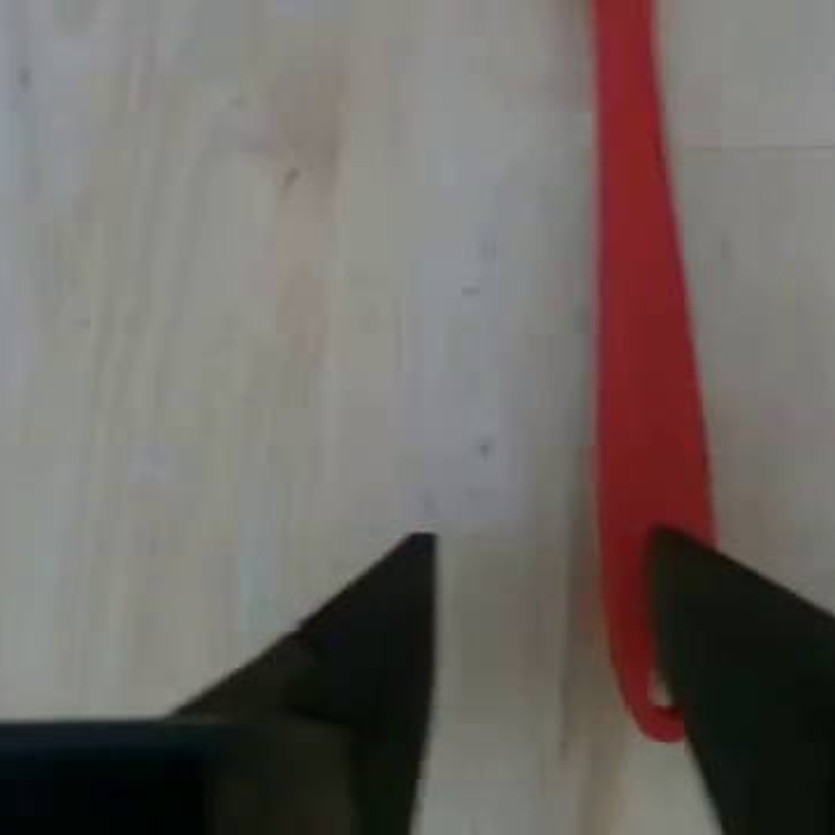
How far sideways must you move the gripper to be aligned with the handle at (x=650, y=441)? Don't use digits. -> Nineteen millimetres to the right.
How far forward, along the gripper's axis, is the handle at (x=650, y=441) from the tips of the jaws? Don't use digits. -> Fourteen millimetres.
How much do I need to move up or down, in my own frame, to center the gripper on the handle at (x=650, y=441)? Don't use digits. -> Twelve millimetres up.
